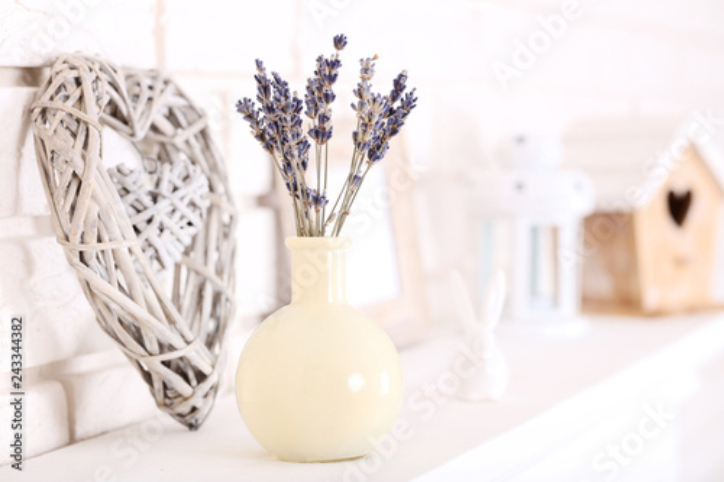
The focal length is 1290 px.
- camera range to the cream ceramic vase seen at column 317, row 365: 73.4 centimeters.
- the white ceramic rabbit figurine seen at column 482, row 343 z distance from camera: 92.3 centimeters.
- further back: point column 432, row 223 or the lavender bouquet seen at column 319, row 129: Point column 432, row 223.
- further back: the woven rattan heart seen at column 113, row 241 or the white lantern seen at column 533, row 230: The white lantern.
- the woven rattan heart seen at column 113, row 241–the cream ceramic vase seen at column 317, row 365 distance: 14.0 centimeters.
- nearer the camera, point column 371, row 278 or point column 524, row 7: Point column 371, row 278.
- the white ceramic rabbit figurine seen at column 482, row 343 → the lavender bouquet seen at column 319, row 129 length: 25.9 centimeters.
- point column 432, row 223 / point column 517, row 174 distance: 10.6 centimeters.
